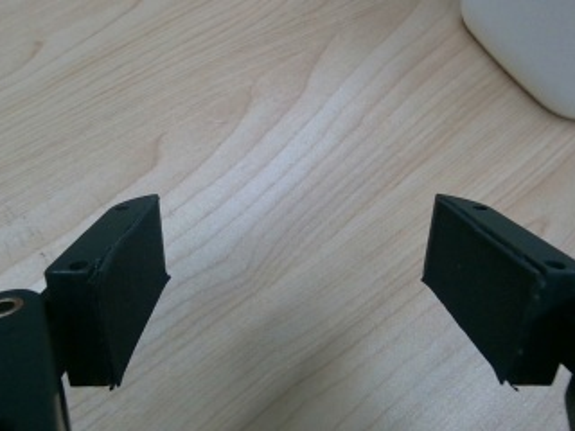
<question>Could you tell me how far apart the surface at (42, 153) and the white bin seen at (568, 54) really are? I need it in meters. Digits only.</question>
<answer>0.261</answer>
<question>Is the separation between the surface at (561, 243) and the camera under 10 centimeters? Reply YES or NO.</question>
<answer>NO</answer>
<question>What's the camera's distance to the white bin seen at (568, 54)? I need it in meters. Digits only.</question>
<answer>0.207</answer>
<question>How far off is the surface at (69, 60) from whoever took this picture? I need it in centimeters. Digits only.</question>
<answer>19.3</answer>
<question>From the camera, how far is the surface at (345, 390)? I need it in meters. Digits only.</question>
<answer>0.129</answer>
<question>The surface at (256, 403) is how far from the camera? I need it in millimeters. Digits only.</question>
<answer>125</answer>
